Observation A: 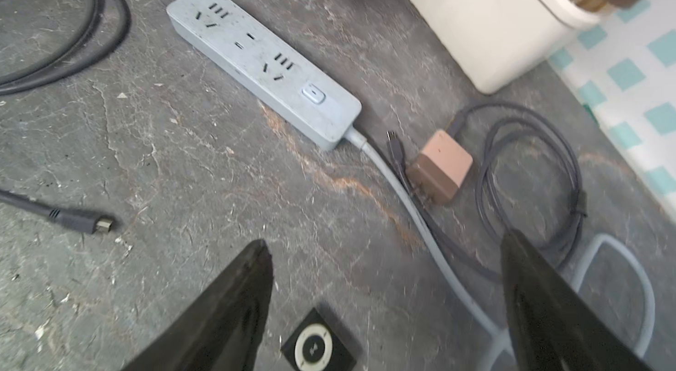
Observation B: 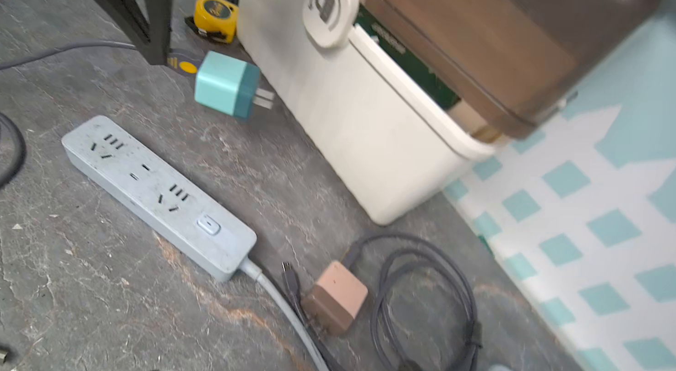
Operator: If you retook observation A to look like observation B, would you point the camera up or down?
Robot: up
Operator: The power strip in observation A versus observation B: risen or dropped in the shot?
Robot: risen
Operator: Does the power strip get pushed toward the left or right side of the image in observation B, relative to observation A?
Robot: left
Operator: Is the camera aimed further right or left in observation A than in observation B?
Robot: left
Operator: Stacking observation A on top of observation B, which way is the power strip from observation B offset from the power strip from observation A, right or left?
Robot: left
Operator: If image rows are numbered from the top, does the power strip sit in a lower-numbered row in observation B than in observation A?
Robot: no
